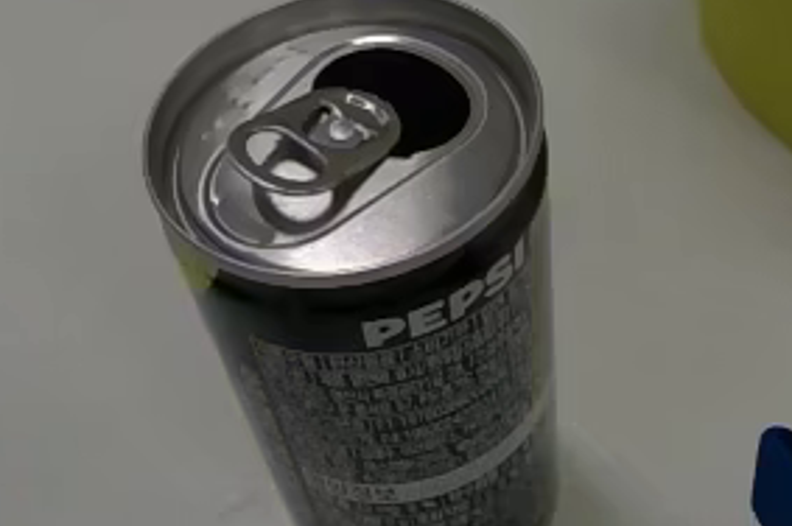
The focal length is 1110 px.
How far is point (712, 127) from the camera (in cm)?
26.9
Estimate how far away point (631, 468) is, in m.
0.212
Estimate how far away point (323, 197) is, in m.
0.134
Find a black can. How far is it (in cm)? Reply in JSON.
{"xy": [379, 306], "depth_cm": 12.8}
